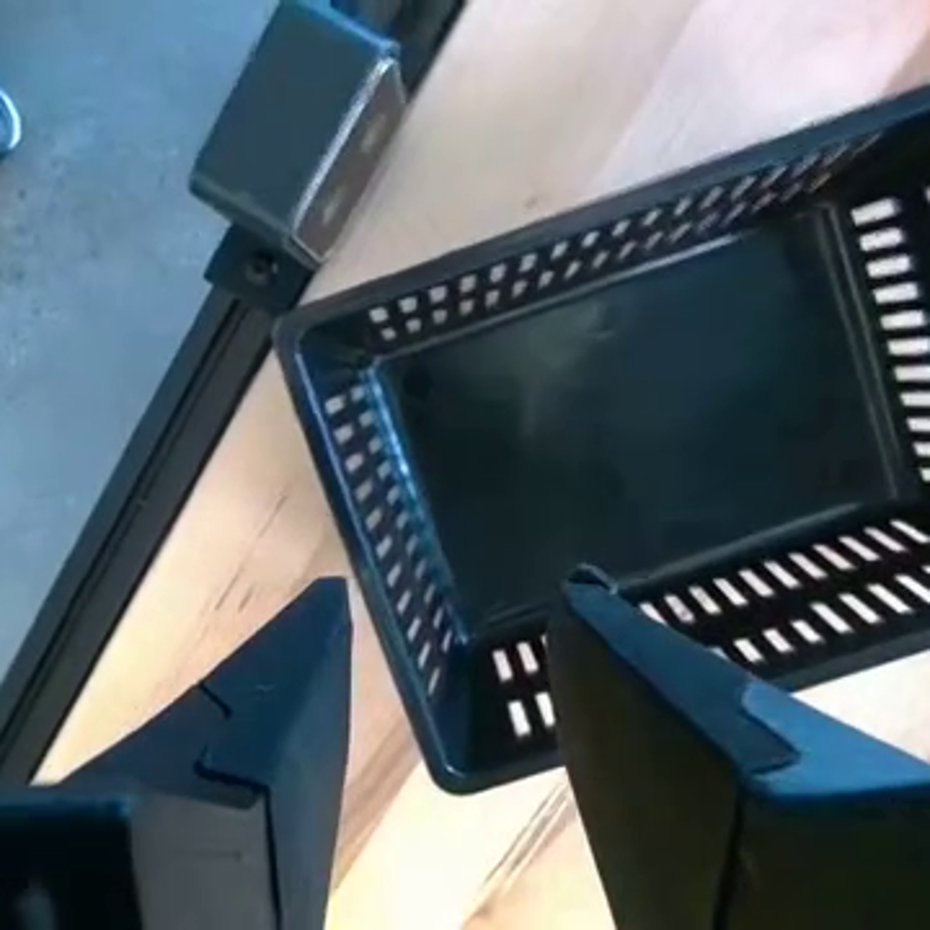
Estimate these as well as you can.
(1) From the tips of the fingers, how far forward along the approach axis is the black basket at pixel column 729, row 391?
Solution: roughly 4.7 in
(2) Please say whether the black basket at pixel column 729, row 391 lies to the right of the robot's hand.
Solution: yes
